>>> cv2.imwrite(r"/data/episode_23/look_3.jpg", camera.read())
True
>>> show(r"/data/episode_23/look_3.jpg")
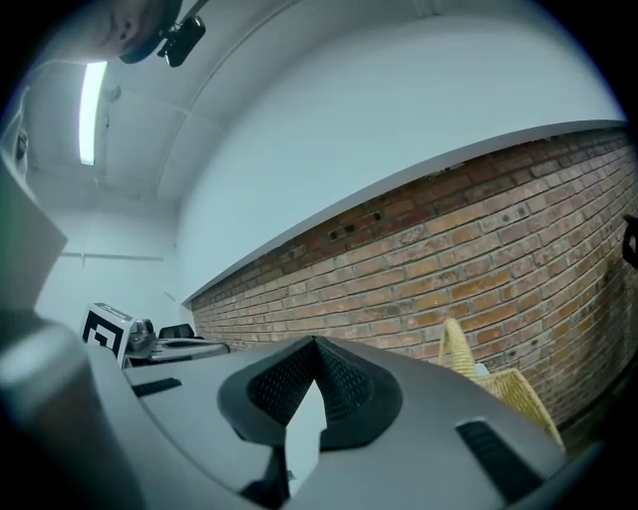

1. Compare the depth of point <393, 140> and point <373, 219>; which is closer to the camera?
point <393, 140>
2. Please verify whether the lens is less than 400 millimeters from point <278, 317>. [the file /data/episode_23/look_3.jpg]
no
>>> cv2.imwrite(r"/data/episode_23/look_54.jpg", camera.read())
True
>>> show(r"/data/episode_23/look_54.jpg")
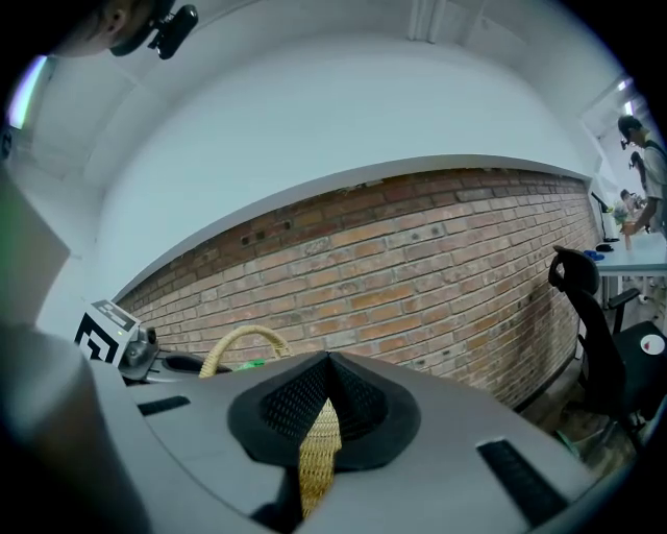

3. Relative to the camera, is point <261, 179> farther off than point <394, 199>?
no
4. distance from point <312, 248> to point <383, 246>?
approximately 255 millimeters
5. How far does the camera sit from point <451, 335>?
approximately 494 millimeters
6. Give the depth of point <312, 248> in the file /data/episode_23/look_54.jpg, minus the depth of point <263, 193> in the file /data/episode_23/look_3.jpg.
-118 millimeters
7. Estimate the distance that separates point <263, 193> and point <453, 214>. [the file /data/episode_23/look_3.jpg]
approximately 800 millimeters
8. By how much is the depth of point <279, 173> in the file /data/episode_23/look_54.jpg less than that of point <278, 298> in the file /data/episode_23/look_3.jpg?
346 millimeters
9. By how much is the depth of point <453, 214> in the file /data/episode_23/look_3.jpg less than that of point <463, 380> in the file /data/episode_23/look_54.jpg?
72 millimeters
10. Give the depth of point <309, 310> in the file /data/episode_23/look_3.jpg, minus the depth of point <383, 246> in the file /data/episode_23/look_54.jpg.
145 millimeters
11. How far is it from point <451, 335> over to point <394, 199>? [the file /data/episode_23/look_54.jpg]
approximately 559 millimeters
